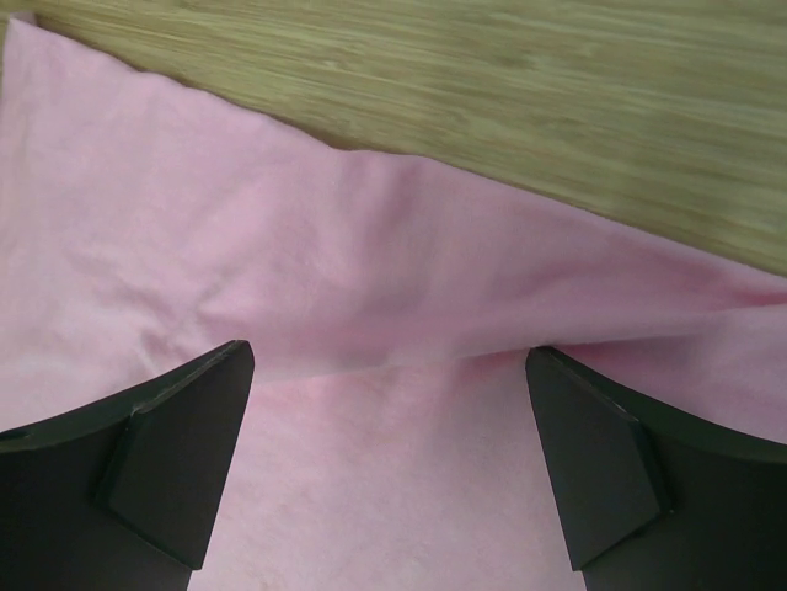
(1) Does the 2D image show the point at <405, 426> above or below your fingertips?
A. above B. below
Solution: B
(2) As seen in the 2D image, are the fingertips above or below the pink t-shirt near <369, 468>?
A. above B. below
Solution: A
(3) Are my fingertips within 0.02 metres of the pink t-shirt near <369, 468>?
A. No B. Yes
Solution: A
